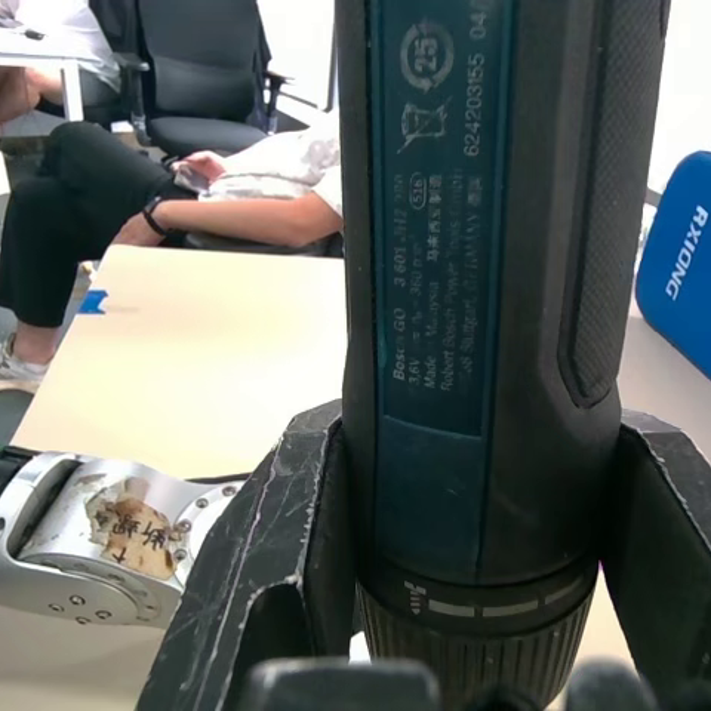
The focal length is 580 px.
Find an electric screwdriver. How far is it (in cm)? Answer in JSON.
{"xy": [496, 117], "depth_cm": 5.6}
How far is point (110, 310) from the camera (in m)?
0.49
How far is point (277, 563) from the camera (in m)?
0.06
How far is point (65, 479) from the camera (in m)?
0.22
